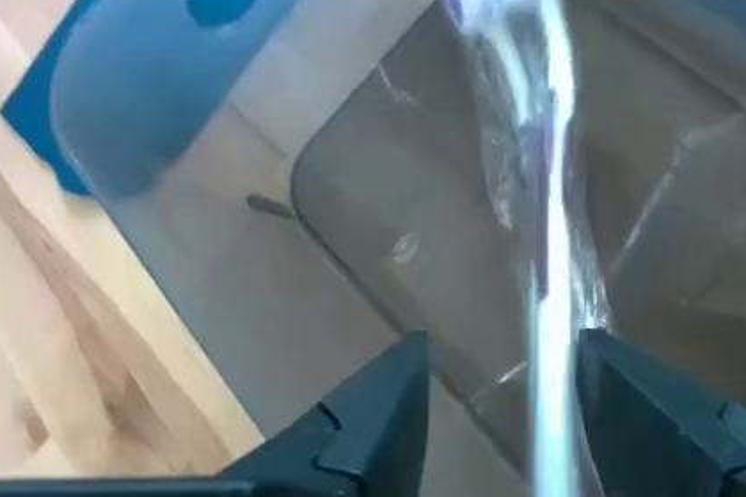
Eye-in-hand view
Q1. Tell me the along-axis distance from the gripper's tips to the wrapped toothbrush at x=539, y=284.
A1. 4.2 centimeters

